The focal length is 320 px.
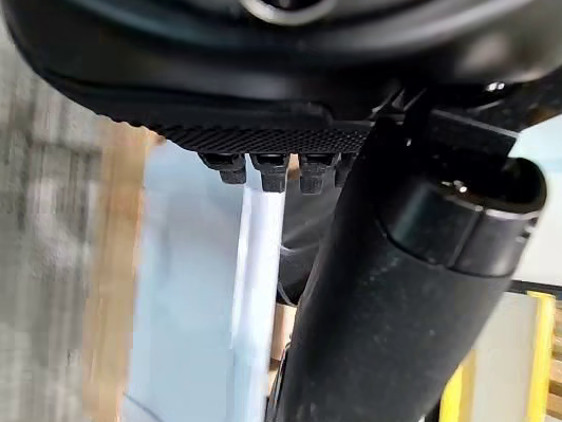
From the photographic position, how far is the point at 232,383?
28.0 cm

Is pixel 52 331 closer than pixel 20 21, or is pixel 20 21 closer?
pixel 20 21

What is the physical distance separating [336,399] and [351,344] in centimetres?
1.6

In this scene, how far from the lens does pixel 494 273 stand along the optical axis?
0.170ft

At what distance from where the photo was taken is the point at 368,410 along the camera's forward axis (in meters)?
0.068

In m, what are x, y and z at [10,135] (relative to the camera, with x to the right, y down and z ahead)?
(-0.411, -0.114, 0.515)

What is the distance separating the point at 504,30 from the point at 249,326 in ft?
0.845

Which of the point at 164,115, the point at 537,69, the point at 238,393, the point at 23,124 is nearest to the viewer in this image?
the point at 537,69

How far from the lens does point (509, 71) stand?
4.9 cm

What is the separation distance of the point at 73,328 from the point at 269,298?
51.1cm

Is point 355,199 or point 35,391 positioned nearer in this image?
point 355,199

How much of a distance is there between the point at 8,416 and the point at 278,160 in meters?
0.691

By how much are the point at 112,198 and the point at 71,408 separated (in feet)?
1.291

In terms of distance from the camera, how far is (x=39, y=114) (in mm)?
535

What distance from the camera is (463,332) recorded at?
0.057 meters

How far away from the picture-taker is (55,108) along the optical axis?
0.548m

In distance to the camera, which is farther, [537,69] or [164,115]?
[164,115]

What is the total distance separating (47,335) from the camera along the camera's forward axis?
1.879 feet

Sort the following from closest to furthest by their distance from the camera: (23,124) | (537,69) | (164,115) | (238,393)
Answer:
(537,69) < (164,115) < (238,393) < (23,124)

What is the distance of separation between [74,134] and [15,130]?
0.077 metres

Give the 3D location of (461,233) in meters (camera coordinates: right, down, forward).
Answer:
(0.029, 0.004, 0.049)

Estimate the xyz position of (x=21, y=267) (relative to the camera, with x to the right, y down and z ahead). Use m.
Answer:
(-0.413, 0.090, 0.541)

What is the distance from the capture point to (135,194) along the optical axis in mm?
515
